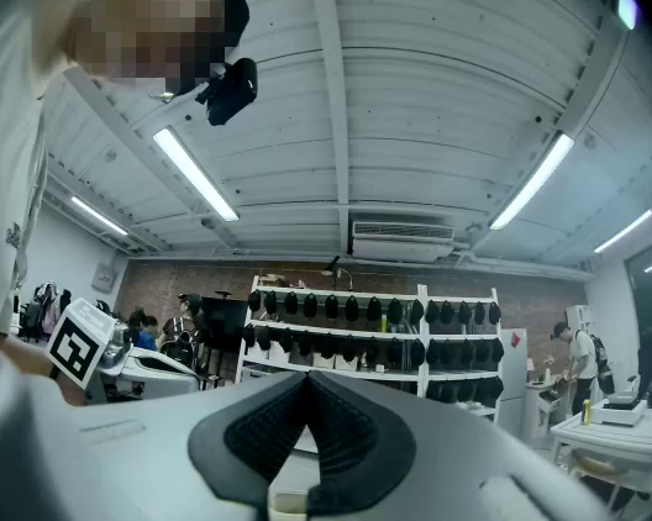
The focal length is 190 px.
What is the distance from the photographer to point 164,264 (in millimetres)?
3495

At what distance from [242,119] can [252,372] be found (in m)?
2.49

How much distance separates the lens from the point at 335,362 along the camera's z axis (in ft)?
6.12

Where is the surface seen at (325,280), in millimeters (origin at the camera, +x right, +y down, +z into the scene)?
(-7, 314, 2887)

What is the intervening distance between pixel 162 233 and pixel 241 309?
2.89m

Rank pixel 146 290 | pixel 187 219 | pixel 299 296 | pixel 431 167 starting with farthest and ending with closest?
pixel 146 290 → pixel 187 219 → pixel 299 296 → pixel 431 167

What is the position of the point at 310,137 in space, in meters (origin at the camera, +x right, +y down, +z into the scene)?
(-0.119, -1.098, 1.543)

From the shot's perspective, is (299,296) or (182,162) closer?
(182,162)

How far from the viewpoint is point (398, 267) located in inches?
113.07

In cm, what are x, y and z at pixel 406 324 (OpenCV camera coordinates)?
(106.9, 80.6, 227.8)

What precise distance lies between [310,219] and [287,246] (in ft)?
3.17

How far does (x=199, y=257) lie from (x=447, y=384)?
4438mm

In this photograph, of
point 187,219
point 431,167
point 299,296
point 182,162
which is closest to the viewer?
point 182,162

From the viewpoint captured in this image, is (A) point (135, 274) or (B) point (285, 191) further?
(A) point (135, 274)

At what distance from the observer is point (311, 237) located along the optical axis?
310.5cm

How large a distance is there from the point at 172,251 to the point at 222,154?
336.6 centimetres

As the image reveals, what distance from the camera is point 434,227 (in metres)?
2.16

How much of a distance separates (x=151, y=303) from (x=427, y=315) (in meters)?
5.09

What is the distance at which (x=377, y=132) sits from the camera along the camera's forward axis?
1.46 m

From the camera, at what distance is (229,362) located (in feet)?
7.35

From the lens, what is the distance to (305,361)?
6.084 ft

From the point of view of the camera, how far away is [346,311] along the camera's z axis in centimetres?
195.2

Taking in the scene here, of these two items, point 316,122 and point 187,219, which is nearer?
point 316,122
